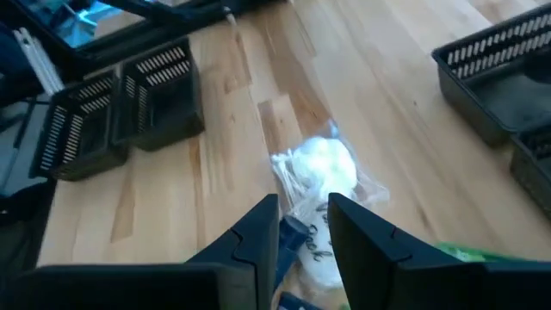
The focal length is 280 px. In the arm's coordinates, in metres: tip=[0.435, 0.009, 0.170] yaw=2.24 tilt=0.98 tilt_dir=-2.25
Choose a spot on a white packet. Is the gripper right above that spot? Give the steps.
White packet: pixel (318, 168)
Going straight down, the gripper lands at: (351, 278)
Gap right in the picture ≈ -0.016 m
Gap up in the picture ≈ 0.098 m
Picture right, in the arm's axes = (cos(yaw), sin(yaw)) = (cos(2.24), sin(2.24)) = (-0.620, 0.784)
Picture up, in the arm's axes = (-sin(yaw), cos(yaw)) = (-0.784, -0.620)
Move = gap right × picture right + gap up × picture up = -0.016 × (-0.620, 0.784) + 0.098 × (-0.784, -0.620) = (-0.067, -0.073) m
New position = tip + move = (0.435, 0.009) + (-0.067, -0.073) = (0.368, -0.064) m
Length of the move = √((-0.067)² + (-0.073)²) = 0.099 m
Lined up (within 0.02 m)? 0.099 ≥ 0.02, so no
